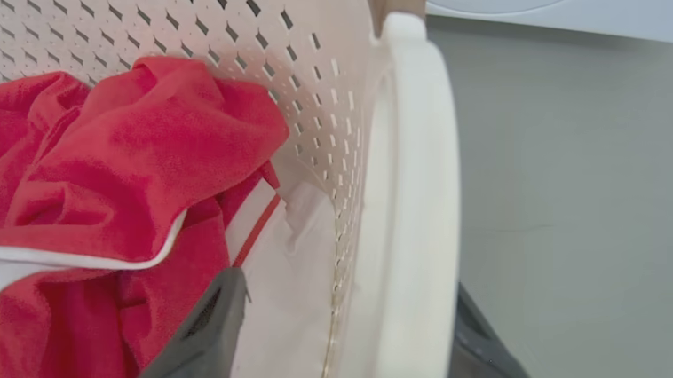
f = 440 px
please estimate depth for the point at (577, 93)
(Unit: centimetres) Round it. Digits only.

23

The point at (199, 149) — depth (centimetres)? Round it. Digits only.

13

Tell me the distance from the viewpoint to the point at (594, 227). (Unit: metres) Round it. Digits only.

0.21

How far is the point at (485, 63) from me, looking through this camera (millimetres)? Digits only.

238

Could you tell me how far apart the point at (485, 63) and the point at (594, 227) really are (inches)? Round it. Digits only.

4

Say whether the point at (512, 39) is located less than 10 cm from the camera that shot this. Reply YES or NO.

NO

